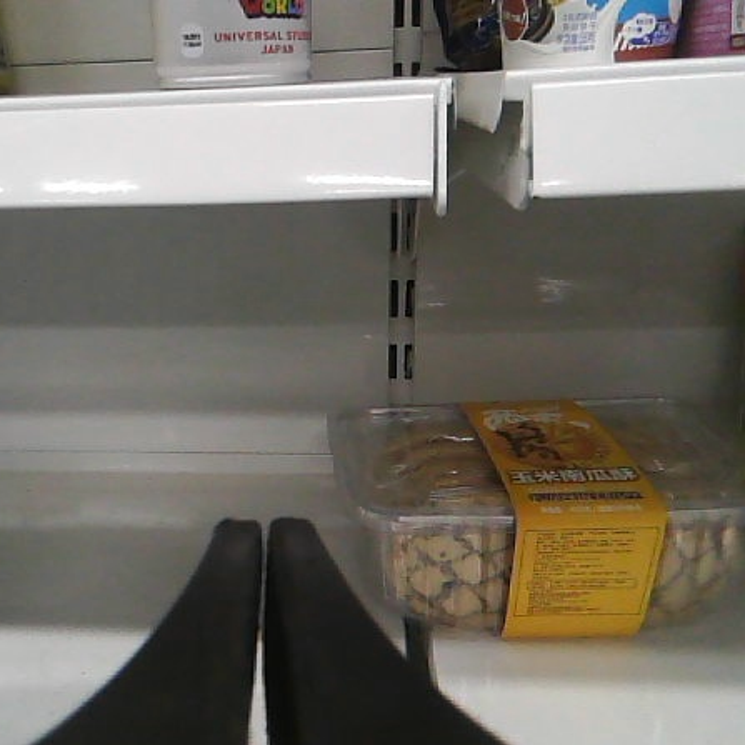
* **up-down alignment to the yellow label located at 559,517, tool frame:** down: 14.3 cm
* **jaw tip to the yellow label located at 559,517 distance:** 32.4 cm
